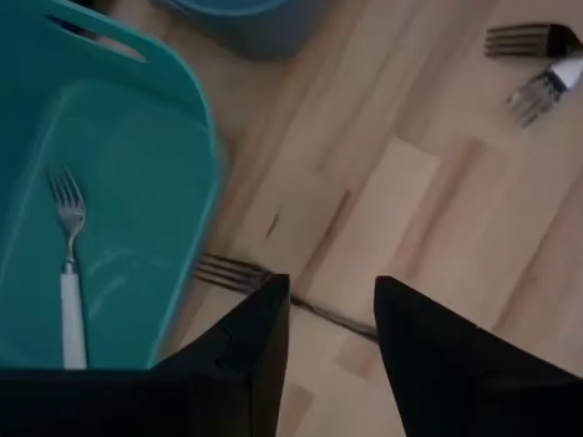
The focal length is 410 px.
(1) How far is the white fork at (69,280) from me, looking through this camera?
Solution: 308 millimetres
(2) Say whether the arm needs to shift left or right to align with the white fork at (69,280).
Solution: Left
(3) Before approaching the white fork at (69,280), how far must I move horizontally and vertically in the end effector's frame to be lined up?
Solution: 190 millimetres to the left / 88 millimetres down
